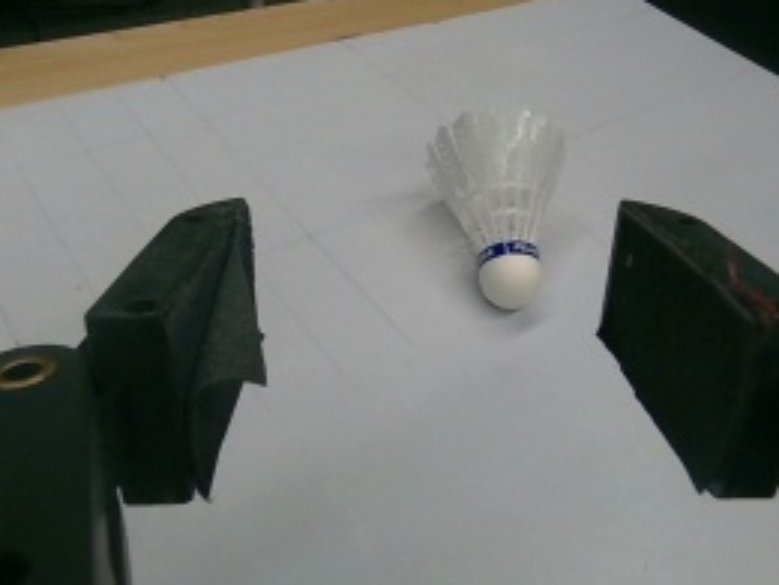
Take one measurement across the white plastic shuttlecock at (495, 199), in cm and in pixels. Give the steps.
Real span ≈ 8.1 cm
Edge pixels: (495, 112), (495, 304)
Apparent span = 304 − 112 = 192 px
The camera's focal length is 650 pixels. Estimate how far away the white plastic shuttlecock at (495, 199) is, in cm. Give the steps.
Distance from the camera = focal length × real span / apparent span = 650 × 8.1 / 192 = 27.4 cm
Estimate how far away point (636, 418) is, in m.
0.24
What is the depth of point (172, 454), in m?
0.08
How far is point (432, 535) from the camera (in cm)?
19.9
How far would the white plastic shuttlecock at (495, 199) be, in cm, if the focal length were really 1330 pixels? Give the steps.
Distance from the camera = focal length × real span / apparent span = 1330 × 8.1 / 192 = 56.1 cm
